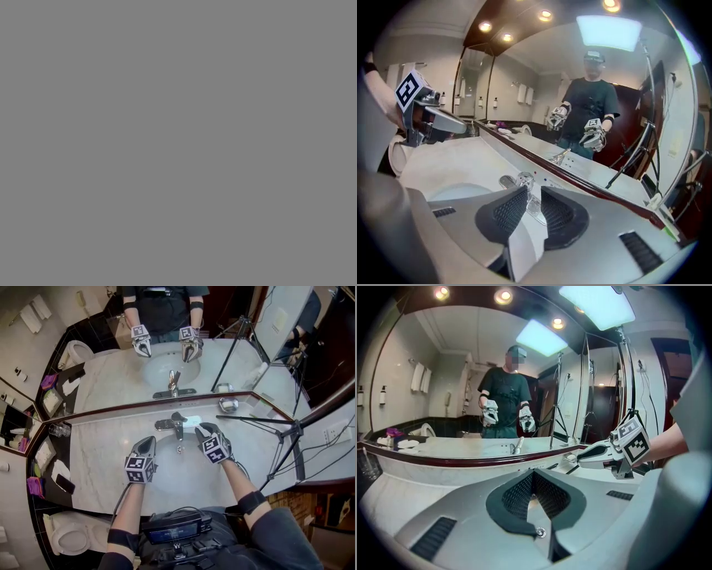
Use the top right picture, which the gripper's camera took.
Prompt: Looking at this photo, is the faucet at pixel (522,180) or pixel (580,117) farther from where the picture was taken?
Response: Pixel (580,117) is the farther one.

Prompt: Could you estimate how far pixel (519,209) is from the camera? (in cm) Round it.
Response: It's about 9 centimetres away.

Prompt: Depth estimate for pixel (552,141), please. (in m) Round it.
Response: The depth is 2.15 metres.

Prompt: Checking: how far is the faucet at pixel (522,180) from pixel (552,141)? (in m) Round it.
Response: My estimate is 2.00 metres.

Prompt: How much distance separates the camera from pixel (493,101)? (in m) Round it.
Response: Estimated at 1.23 metres.

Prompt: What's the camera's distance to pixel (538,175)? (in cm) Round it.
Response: Estimated at 33 centimetres.

